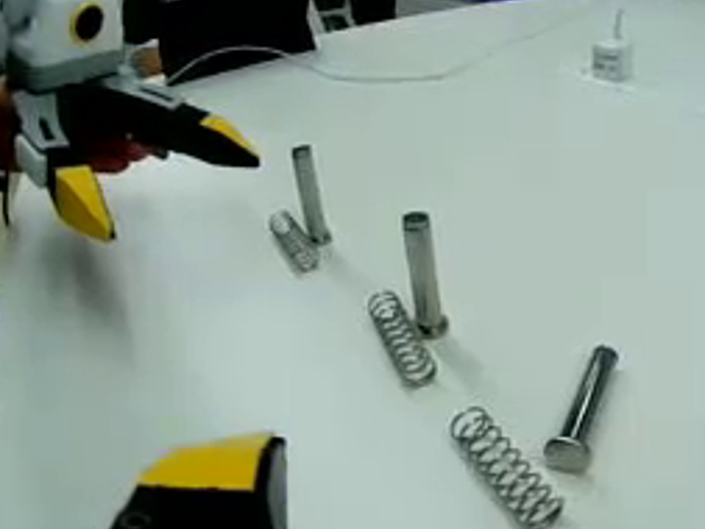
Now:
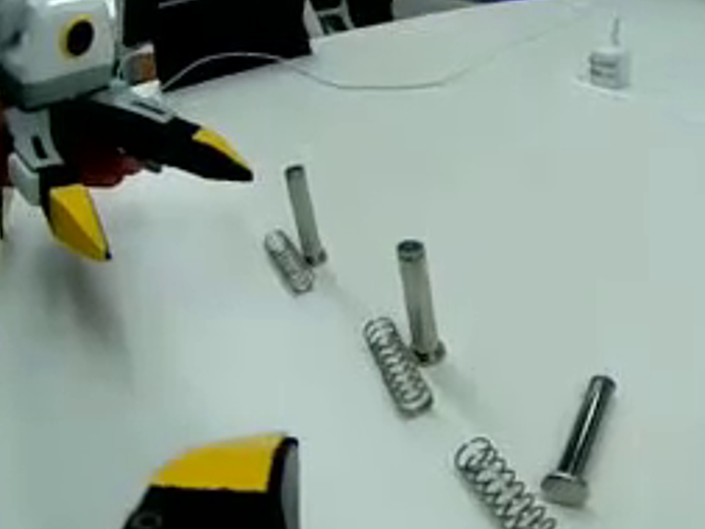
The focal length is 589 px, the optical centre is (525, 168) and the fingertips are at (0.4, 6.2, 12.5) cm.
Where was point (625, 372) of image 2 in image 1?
[626, 346]
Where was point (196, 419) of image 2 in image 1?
[198, 399]
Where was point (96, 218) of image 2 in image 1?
[102, 201]
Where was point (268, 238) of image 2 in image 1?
[274, 219]
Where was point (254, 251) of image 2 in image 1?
[260, 233]
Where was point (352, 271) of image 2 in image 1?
[356, 247]
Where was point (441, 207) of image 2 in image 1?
[445, 190]
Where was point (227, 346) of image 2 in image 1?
[231, 327]
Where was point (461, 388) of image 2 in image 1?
[463, 359]
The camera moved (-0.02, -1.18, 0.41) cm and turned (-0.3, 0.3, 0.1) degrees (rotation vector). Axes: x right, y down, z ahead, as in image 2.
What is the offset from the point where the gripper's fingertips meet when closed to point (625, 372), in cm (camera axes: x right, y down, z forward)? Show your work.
Match in image 1: (626, 346)
Lens distortion: too large to triangulate
Estimated depth ≈ 24.0 cm
Right of the camera ≈ 4.3 cm
Down from the camera ≈ 8.8 cm
From the fingertips = (right, down, depth) − fingertips = (4.3, 8.8, 24.0) − (0.4, 6.2, 12.5) = (3.9, 2.6, 11.5) cm
If I closed now, would that point be between the fingertips? no
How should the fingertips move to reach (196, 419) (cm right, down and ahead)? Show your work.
Match in image 1: (198, 399)
Lens distortion: too large to triangulate
Estimated depth ≈ 20.7 cm
Right of the camera ≈ -14.1 cm
Down from the camera ≈ 10.7 cm
From the fingertips = (right, down, depth) − fingertips = (-14.1, 10.7, 20.7) − (0.4, 6.2, 12.5) = (-14.5, 4.5, 8.2) cm
If I closed now, would that point be between the fingertips? no
